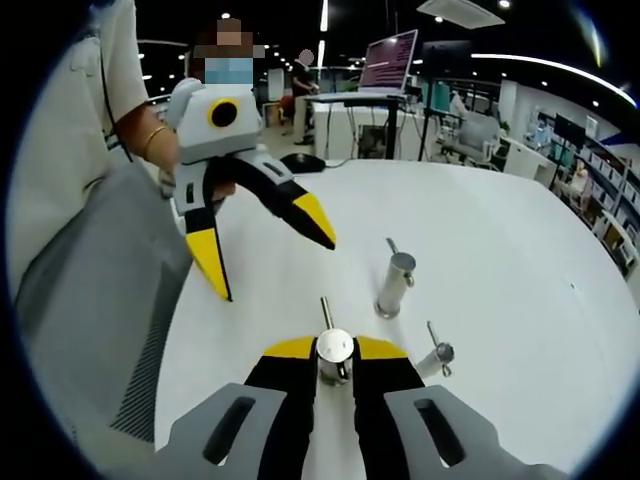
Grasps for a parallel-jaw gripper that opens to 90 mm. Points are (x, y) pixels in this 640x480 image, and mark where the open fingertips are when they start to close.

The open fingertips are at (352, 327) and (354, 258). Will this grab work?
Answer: No

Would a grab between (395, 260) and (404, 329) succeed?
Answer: Yes

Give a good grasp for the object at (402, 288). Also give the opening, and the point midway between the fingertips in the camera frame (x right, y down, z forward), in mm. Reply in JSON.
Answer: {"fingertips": [[369, 308], [418, 270]], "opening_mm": 63, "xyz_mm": [56, 36, 167]}

